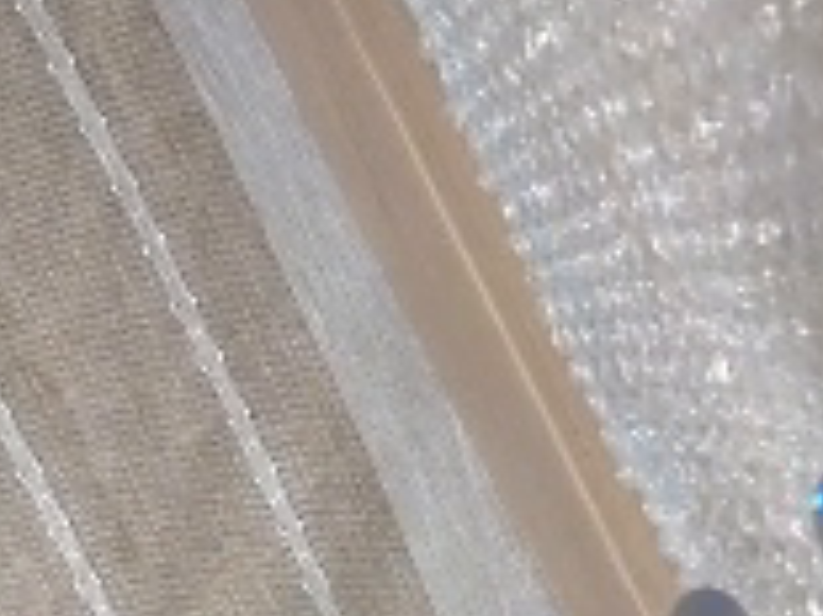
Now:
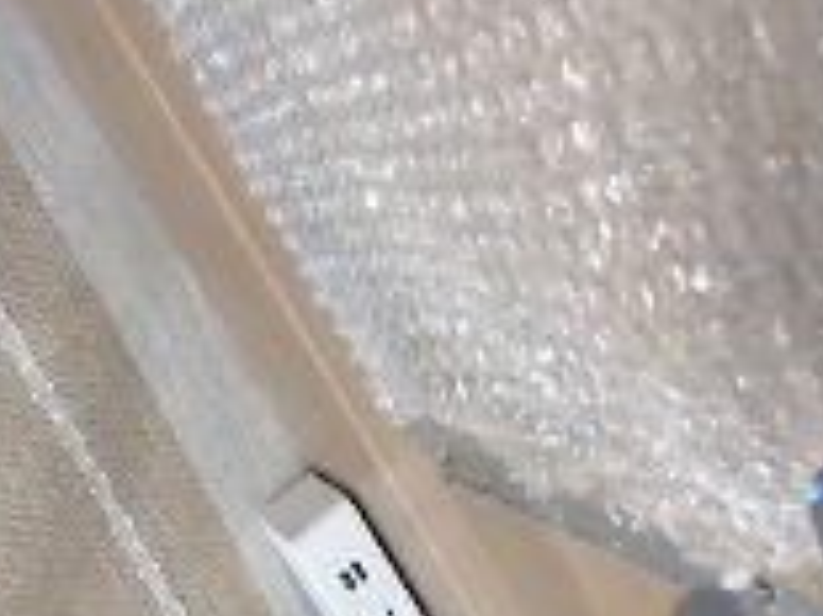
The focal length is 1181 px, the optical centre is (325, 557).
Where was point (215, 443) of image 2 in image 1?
[462, 594]
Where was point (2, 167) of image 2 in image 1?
[274, 293]
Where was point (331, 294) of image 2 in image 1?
[644, 470]
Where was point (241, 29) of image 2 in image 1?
[575, 157]
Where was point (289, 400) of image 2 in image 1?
[557, 566]
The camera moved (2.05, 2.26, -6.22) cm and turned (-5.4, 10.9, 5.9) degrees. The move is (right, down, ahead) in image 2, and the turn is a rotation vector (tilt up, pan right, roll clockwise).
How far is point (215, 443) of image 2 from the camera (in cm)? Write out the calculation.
In image 1: (462, 594)
Lens distortion: small, but non-square pixels can throw off triangulation
Depth by eye: about 72.1 cm
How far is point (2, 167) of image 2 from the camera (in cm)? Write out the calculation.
In image 1: (274, 293)
Lens distortion: small, but non-square pixels can throw off triangulation
Depth by eye: about 64.6 cm
